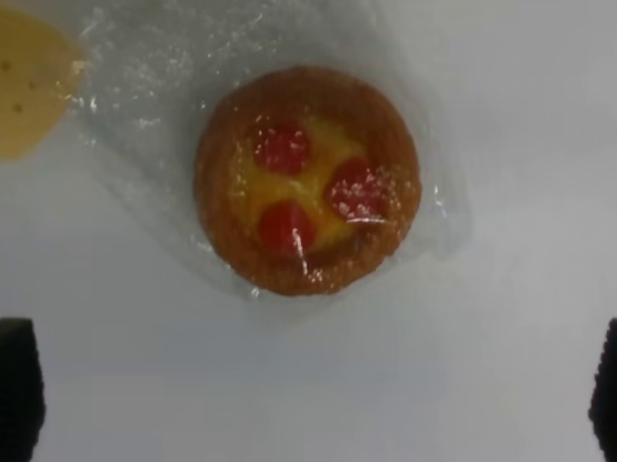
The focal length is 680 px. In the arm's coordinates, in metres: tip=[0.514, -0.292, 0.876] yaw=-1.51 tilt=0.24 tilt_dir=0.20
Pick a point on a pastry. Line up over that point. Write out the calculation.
Pastry: at (307, 179)
Spot straight below the gripper: (314, 247)
Offset right in the picture ≈ -0.003 m
Offset up in the picture ≈ 0.021 m
Picture right, in the arm's axes = (cos(yaw), sin(yaw)) = (cos(-1.51), sin(-1.51)) = (0.061, -0.998)
Picture up, in the arm's axes = (-sin(yaw), cos(yaw)) = (0.998, 0.061)
Move = offset right × picture right + offset up × picture up = -0.003 × (0.061, -0.998) + 0.021 × (0.998, 0.061) = (0.021, 0.004) m
Target = tip + move = (0.514, -0.292) + (0.021, 0.004) = (0.535, -0.288) m
Length of the move = √(0.021² + 0.004²) = 0.021 m
Lined up to begin with (within 0.02 m)? 0.021 ≥ 0.02, so no
